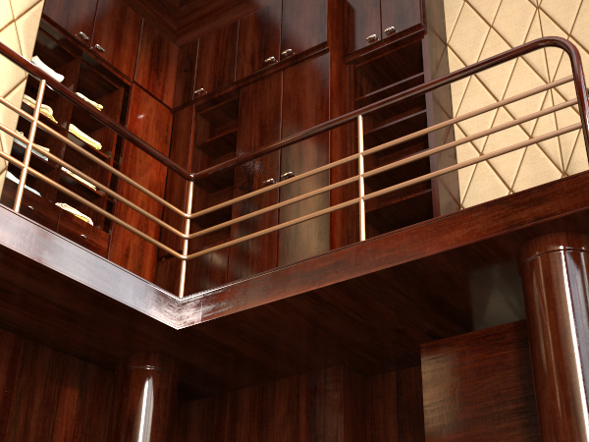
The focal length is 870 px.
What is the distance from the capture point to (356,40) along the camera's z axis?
17.7ft

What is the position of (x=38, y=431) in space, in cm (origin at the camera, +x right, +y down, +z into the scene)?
(-118, 98, 413)

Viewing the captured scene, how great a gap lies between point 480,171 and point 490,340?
54.4 inches

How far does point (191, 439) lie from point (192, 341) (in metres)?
0.89

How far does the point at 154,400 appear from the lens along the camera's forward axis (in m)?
4.28

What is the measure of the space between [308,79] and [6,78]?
170 centimetres

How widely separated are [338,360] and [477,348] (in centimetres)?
96

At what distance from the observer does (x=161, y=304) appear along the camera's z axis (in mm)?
4084

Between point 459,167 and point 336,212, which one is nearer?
point 459,167

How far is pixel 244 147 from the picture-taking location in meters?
5.38

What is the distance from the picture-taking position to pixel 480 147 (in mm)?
4858

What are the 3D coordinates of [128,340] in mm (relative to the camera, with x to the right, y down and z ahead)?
(-792, 571, 4241)

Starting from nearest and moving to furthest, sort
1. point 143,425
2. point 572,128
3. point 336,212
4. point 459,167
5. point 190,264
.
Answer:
point 572,128, point 459,167, point 143,425, point 336,212, point 190,264

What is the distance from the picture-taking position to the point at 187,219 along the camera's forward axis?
4495 millimetres

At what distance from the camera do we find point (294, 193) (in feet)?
16.2

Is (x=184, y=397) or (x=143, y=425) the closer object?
(x=143, y=425)

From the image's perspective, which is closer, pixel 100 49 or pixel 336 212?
pixel 336 212

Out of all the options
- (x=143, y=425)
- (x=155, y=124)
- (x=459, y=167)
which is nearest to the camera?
(x=459, y=167)

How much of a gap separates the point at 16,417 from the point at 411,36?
9.89 feet

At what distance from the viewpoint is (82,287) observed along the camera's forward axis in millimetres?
3746

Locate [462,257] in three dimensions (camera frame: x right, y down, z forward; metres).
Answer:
(0.68, 0.15, 3.45)

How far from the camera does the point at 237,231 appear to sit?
16.7 ft

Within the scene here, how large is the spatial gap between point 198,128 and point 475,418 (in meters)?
3.03
